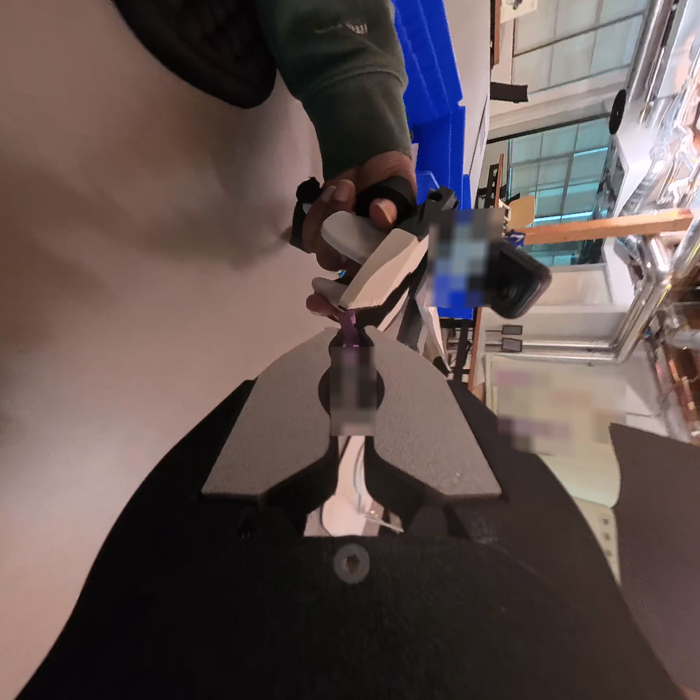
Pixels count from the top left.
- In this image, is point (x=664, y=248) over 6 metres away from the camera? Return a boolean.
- false
